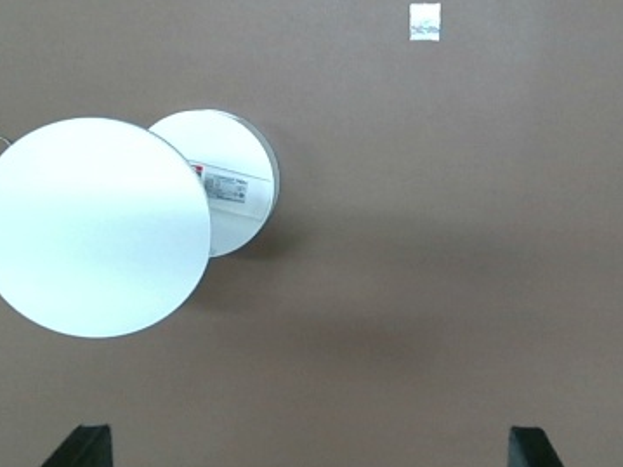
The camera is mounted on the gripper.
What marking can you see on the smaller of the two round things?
It has a printed label with small dark text and a bit of red.
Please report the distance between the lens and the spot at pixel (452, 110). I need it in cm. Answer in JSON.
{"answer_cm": 54}
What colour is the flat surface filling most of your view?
Greyish brown
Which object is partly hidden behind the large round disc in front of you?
A smaller round white object
